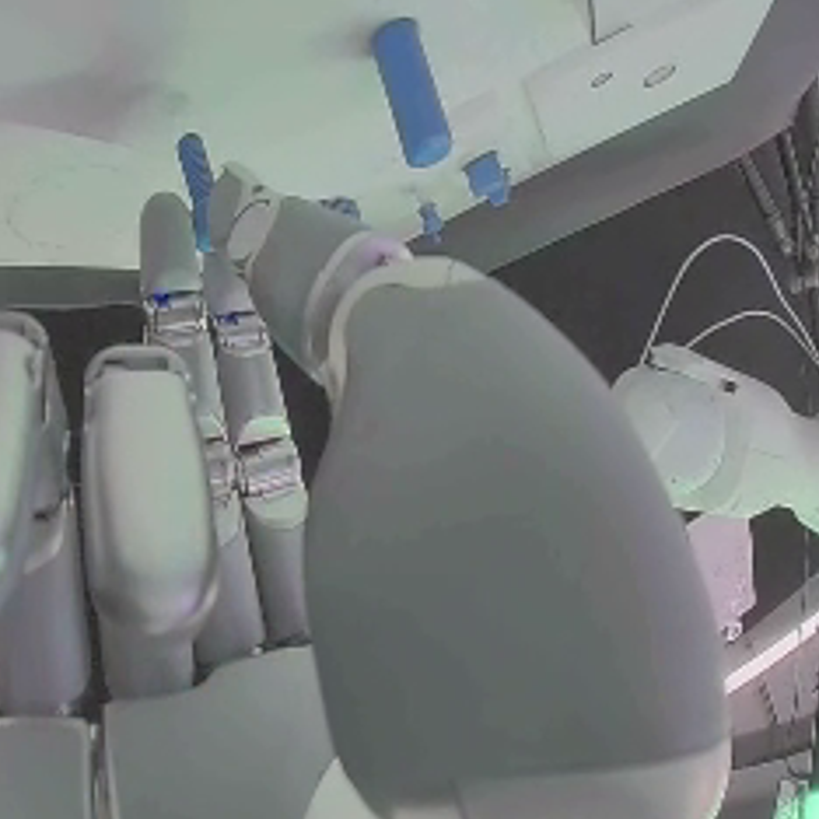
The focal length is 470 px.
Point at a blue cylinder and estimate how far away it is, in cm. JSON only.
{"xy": [418, 117], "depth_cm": 13.5}
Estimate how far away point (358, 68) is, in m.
0.173
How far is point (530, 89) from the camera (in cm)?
22.1
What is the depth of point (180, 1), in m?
0.116
